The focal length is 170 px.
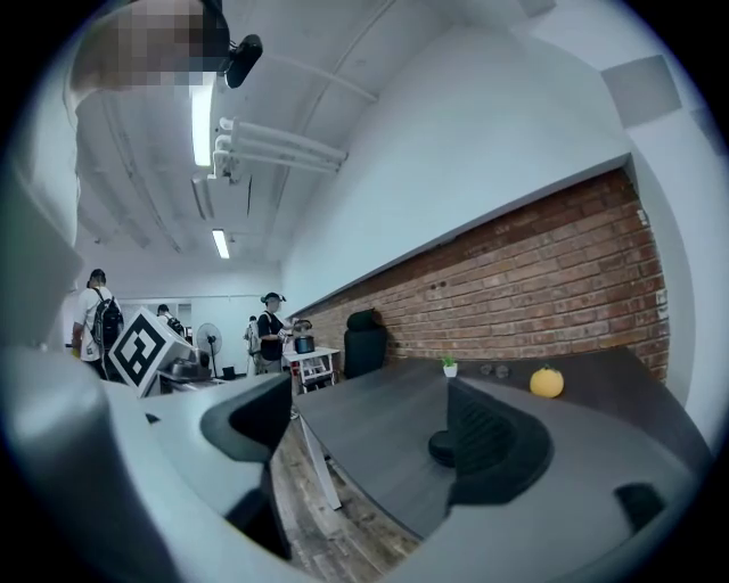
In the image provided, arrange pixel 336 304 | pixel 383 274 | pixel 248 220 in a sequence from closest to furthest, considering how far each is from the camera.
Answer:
pixel 383 274, pixel 336 304, pixel 248 220

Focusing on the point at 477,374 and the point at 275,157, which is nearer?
the point at 477,374

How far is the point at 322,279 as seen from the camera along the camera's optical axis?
203.6cm

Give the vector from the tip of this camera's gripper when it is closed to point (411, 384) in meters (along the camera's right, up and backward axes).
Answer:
(0.202, -0.347, -0.568)

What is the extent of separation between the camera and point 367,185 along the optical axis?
1.290 metres

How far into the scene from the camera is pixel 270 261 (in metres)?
4.447

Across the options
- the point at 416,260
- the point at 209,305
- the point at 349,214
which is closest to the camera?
the point at 416,260

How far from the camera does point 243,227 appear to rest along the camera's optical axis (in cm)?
286.3

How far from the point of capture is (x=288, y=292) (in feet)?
12.097

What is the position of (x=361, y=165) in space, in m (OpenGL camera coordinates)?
(-0.044, 1.156, -1.361)

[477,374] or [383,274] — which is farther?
[383,274]

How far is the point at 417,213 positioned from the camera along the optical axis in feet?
2.977

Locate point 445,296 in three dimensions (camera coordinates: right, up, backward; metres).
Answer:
(0.453, -0.028, -0.923)

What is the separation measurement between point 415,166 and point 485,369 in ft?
3.764

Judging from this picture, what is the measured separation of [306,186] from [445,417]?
2987mm

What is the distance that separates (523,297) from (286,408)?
90.1 cm

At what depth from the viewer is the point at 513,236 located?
62.2 cm

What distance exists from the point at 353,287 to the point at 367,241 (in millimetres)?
561

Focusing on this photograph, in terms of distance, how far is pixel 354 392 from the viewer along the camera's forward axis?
2.259ft

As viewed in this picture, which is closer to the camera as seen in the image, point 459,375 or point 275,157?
point 459,375

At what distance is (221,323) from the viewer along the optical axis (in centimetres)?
344.1

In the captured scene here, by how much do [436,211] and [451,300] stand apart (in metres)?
0.487

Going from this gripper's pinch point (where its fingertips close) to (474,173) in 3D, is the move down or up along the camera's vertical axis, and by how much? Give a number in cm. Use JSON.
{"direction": "up", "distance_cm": 60.2}

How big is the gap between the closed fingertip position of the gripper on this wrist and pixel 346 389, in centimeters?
74.7

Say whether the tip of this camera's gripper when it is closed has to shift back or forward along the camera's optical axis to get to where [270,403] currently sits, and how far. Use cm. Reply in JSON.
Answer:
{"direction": "back", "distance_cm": 4.3}

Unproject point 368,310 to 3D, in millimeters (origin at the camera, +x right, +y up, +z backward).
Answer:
(17, -153, -1399)

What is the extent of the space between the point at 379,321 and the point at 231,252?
168.32 inches
